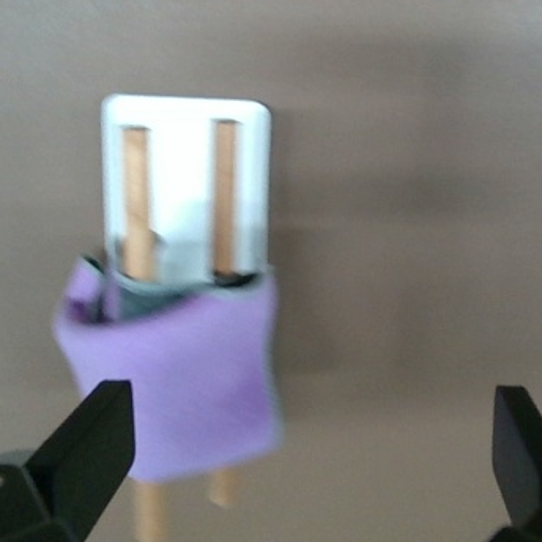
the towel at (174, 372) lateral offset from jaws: Left 8 centimetres
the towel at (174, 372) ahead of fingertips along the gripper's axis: 15 centimetres
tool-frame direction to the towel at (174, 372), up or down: Down
